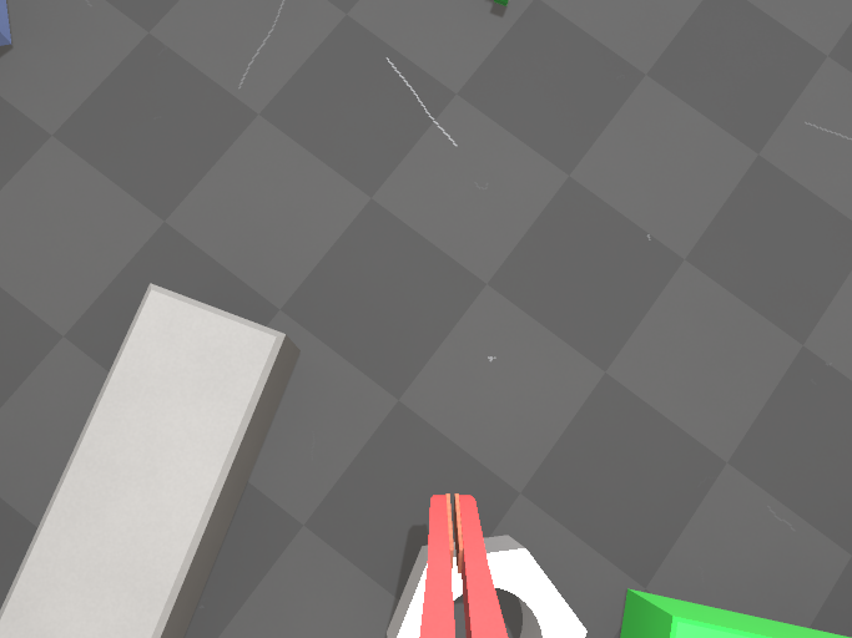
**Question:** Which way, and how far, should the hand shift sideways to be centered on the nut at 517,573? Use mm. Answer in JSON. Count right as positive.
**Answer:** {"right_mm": 15}

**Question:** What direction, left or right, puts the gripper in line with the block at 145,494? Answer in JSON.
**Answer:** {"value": "left"}

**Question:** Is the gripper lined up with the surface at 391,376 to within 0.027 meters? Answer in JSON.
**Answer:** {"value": true}

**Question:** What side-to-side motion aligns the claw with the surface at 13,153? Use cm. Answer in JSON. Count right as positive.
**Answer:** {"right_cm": -11.7}

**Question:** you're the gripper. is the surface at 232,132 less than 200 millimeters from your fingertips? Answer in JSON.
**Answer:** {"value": true}

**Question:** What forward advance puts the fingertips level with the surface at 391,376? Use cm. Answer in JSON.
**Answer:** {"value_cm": 3.7}

